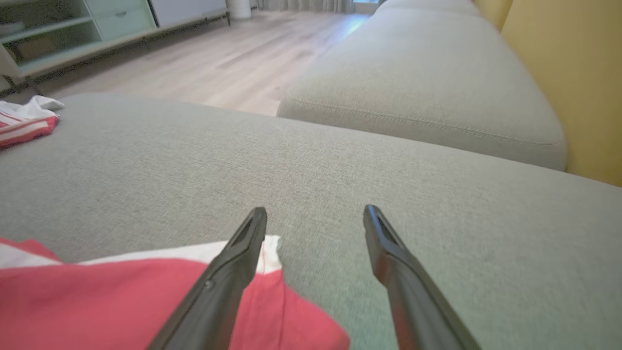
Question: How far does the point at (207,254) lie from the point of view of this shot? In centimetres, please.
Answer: 17.6 cm.

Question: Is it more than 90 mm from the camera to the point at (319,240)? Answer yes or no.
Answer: Yes.

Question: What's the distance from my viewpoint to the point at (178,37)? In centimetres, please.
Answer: 226.8 cm.

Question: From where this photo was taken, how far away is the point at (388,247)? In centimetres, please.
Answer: 7.8 cm.

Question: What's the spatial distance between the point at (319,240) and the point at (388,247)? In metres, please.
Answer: 0.110 m.

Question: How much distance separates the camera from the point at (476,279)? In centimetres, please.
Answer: 16.4 cm.

